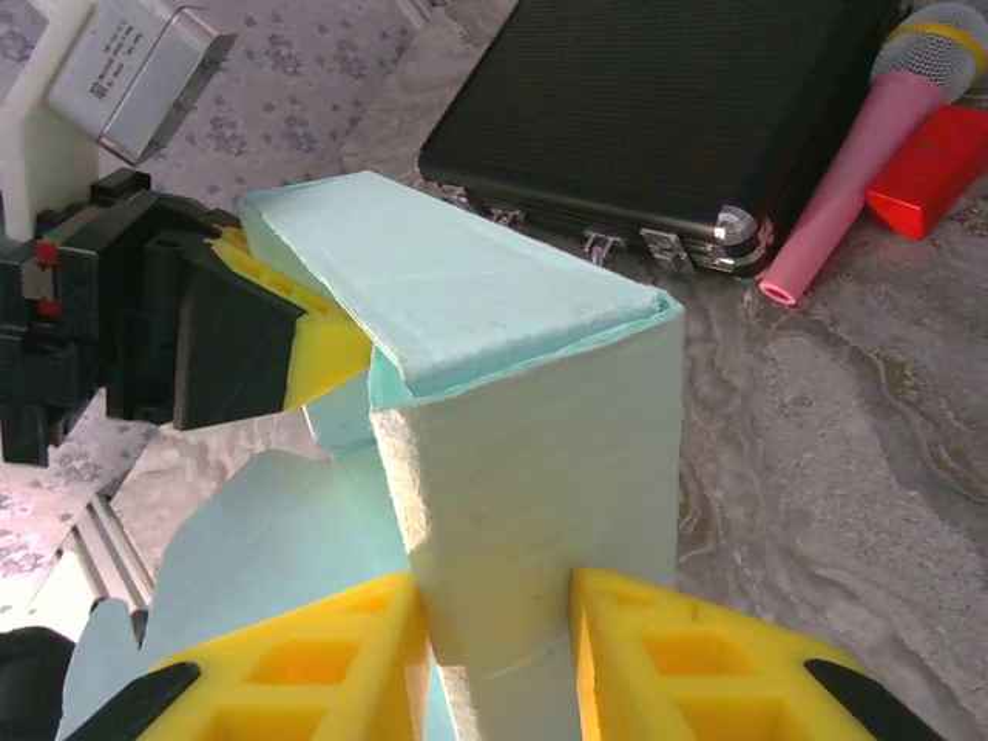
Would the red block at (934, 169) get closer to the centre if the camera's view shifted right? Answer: yes
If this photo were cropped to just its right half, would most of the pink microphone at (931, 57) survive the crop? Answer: yes
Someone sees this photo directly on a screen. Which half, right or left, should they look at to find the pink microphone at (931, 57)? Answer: right
